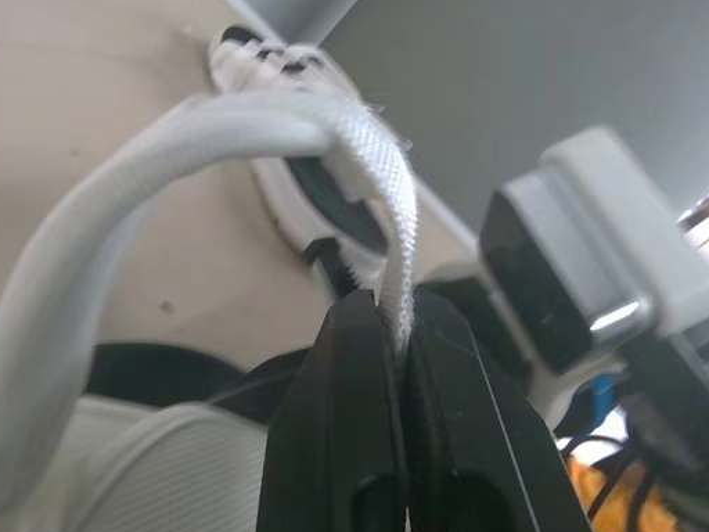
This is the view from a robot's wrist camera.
[request] The white strap at x=168, y=160 is how far from the camera? I need it in inches.
[reply] 2.4
[request] Find the difference in distance from the camera, point x=270, y=68 versus point x=186, y=478. I need it in inches.
[reply] 11.6
[request] How far is point x=169, y=506 from me, looking through this camera? I need it in inches.
[reply] 3.4
[request] Find the real distance, not the image one, between the white strap at x=168, y=160 and point x=353, y=306. I need it in inches.
[reply] 1.3
